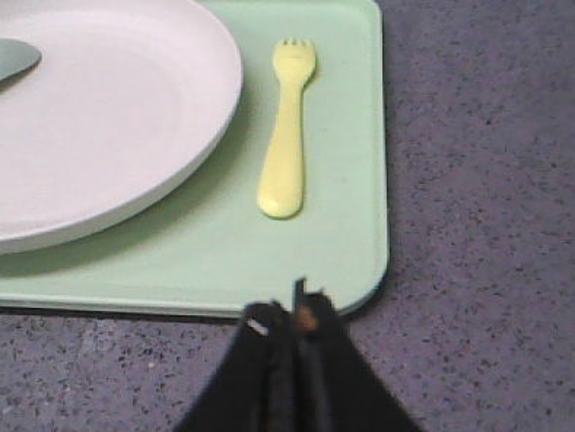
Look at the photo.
- From the camera, how far is point (286, 15)?
[A] 47.3 centimeters
[B] 25.6 centimeters
[C] 160.5 centimeters
[D] 87.1 centimeters
- [A]
- 80 centimeters — is point (365, 94) closer than that to the camera?
[A] Yes
[B] No
- [A]
- Distance of point (245, 311) from the lens?
[A] 10.8 centimeters
[B] 5.8 centimeters
- [A]
- Which is the far one, point (437, 88) or point (374, 254)?
[A] point (437, 88)
[B] point (374, 254)
- [A]
- Distance from point (10, 355) to point (374, 254)?
[A] 15.9 centimeters
[B] 26.3 centimeters
- [A]
